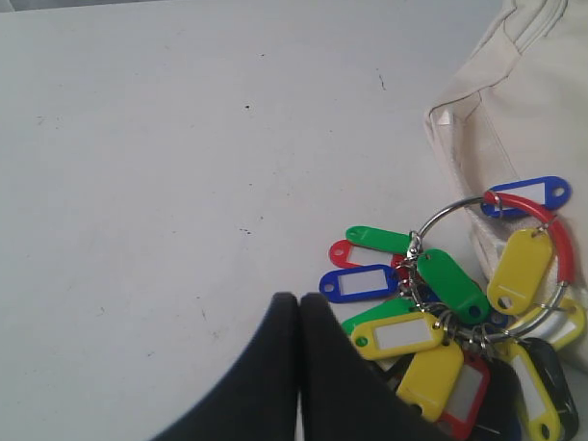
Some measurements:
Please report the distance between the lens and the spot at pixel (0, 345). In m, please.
0.272 m, roughly.
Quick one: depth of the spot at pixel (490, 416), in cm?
It's roughly 21.8 cm from the lens.
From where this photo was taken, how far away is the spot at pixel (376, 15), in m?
0.544 m or so.
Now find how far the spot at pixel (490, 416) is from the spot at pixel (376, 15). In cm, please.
Somewhere around 46.0 cm.
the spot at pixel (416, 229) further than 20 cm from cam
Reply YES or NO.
YES
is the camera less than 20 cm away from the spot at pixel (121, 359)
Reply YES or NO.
NO
